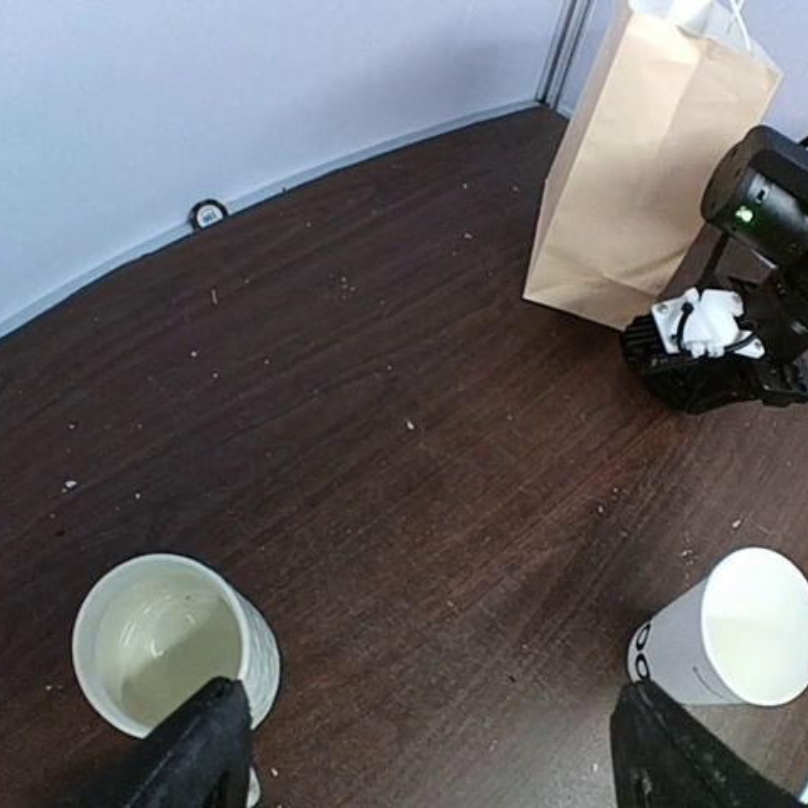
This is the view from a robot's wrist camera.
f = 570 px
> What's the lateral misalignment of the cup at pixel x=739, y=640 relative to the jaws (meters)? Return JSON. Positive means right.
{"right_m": 0.183}
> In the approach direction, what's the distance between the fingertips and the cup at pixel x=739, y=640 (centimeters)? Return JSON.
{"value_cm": 14.4}
